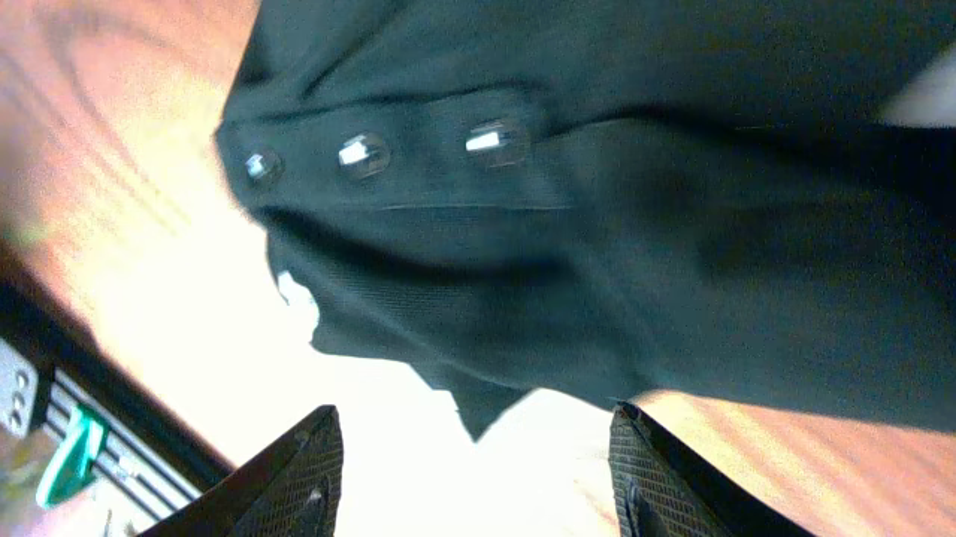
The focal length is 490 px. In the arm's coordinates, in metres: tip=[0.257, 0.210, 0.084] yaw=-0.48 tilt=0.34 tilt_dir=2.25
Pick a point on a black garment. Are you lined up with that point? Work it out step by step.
Black garment: pixel (702, 252)
Spot straight below the gripper: (554, 286)
Error right in the image ≈ 0.044 m
Error up in the image ≈ 0.028 m
Image right, in the arm's axes = (cos(yaw), sin(yaw)) = (cos(-0.48), sin(-0.48)) = (0.887, -0.462)
Image up, in the arm's axes = (-sin(yaw), cos(yaw)) = (0.462, 0.887)
Move = error right * image right + error up * image up = 0.044 * (0.887, -0.462) + 0.028 * (0.462, 0.887) = (0.052, 0.005) m
New position = tip + move = (0.257, 0.210) + (0.052, 0.005) = (0.309, 0.215) m
Length of the move = sqrt(0.052^2 + 0.005^2) = 0.052 m
Lined up (within 0.02 m)? 0.052 >= 0.02, so no
